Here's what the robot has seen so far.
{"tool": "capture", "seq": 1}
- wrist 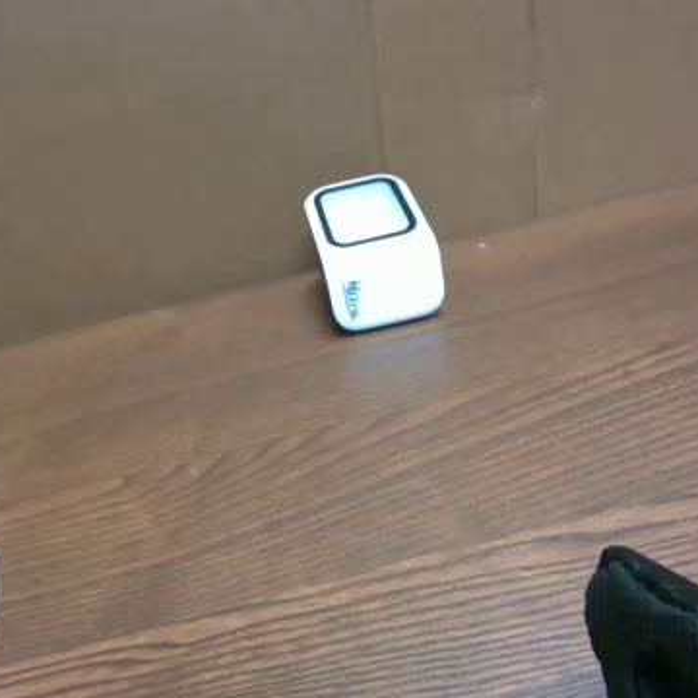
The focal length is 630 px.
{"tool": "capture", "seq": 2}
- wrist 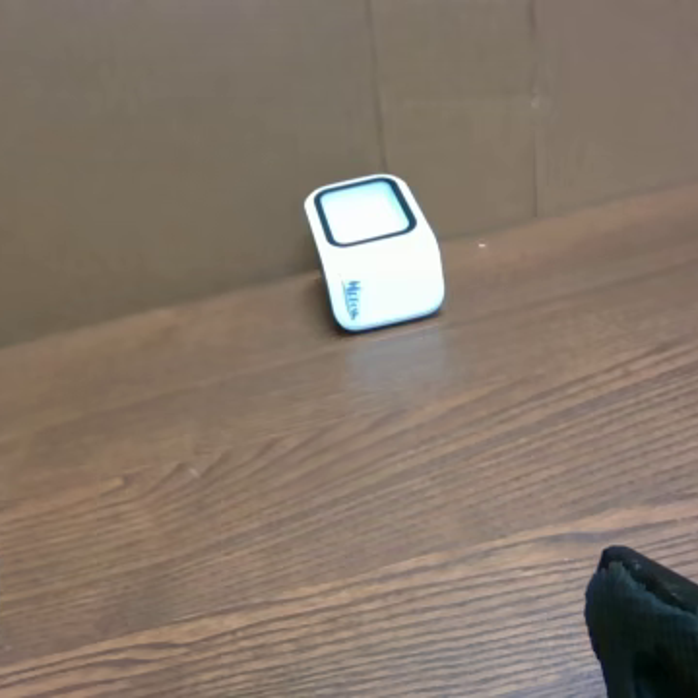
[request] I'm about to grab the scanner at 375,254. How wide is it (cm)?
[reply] 9.1 centimetres
